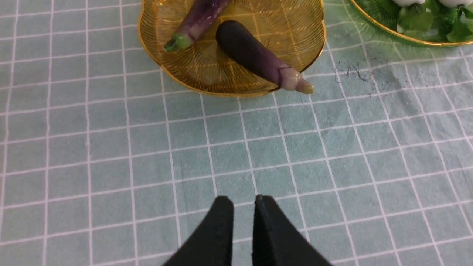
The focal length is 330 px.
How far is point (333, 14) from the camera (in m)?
0.497
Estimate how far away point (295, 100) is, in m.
0.440
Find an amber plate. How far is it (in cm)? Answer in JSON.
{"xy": [285, 21], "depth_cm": 49.0}
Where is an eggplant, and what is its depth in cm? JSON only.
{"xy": [237, 41], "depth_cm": 41.6}
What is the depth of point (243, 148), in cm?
41.5
